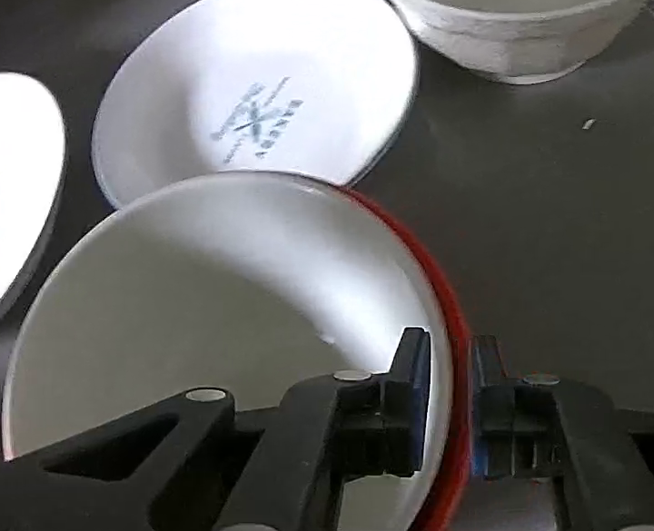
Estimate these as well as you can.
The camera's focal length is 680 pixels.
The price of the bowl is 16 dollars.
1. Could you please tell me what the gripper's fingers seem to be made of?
They seem to be made of black plastic.
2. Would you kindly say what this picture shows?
It shows a black gripper close to a group of whitish bowls and dishes on a dark grey surface.
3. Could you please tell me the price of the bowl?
The bowl's price is 16 dollars.
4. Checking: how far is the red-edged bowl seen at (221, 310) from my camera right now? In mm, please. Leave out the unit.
224
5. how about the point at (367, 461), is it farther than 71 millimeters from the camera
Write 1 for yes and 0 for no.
1
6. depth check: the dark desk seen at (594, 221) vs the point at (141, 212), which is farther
dark desk seen at (594, 221)
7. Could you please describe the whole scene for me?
Several pale bowls or dishes sit on a dark grey surface, and one of them has a blue-grey pattern inside. A large white bowl in front has a red rim showing along its right side. The black fingers of a gripper reach in from the bottom of the view.
